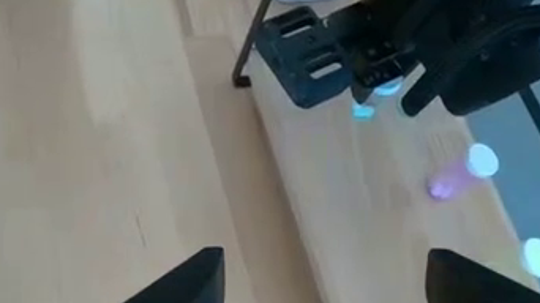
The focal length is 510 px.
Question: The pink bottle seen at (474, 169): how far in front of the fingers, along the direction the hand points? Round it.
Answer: 0.27 m

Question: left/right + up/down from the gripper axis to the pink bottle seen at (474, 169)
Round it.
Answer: 0.14 m to the right / 0.07 m down

